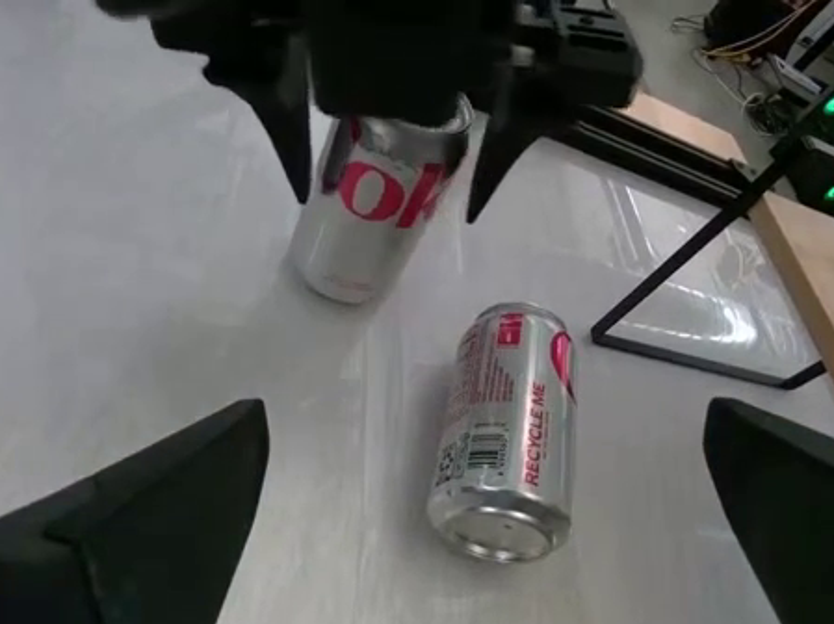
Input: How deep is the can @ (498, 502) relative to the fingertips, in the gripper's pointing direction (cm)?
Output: approximately 11.3 cm
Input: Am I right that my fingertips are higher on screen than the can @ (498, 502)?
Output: yes
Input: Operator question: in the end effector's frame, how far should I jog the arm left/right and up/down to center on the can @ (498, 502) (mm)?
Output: 17 mm right, then 97 mm down
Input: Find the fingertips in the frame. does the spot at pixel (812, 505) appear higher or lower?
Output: lower
